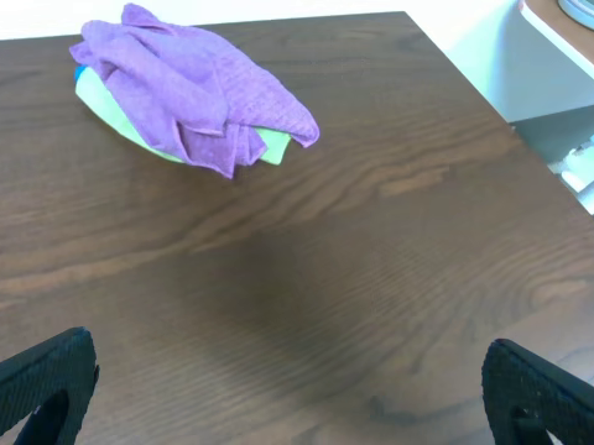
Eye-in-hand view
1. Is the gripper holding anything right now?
No, nothing.
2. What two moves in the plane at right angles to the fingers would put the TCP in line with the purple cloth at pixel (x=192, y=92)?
8.9 cm left, 2.6 cm up
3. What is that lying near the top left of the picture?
It is a crumpled purple cloth draped over something light green.
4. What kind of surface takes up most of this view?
It is a dark brown tabletop with a wood-grain pattern.
